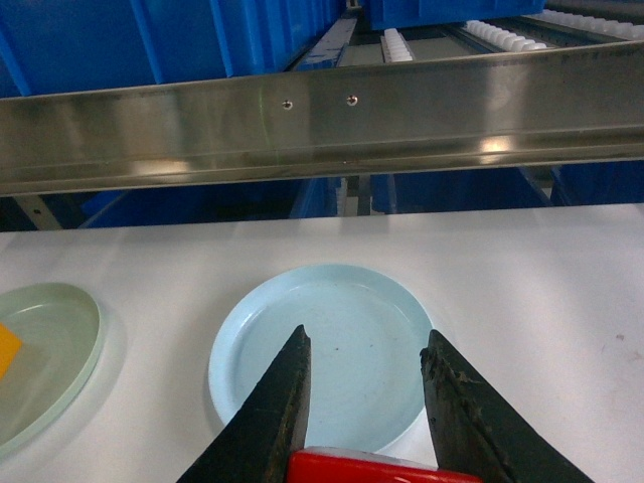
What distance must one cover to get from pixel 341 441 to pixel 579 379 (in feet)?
0.615

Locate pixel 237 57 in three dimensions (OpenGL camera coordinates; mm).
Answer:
(-77, 162, -339)

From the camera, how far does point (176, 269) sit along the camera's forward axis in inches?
17.41

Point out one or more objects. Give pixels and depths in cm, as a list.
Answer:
- red block (374, 466): 6.4 cm

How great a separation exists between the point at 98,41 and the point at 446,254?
0.374 metres

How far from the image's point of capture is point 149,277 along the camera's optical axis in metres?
0.437

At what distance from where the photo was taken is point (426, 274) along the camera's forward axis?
15.62 inches

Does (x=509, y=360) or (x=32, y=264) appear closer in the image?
(x=509, y=360)

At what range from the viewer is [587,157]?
0.368m

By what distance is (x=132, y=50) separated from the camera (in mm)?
341

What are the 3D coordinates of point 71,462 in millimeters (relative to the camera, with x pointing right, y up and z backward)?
(-192, -160, -298)

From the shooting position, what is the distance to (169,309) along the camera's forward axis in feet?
1.310

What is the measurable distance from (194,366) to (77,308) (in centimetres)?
15.6

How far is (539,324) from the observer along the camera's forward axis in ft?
1.134

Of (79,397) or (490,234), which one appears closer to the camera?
(79,397)

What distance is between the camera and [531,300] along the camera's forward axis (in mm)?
365

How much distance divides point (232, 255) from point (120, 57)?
21.4cm

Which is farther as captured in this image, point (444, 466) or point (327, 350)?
point (327, 350)
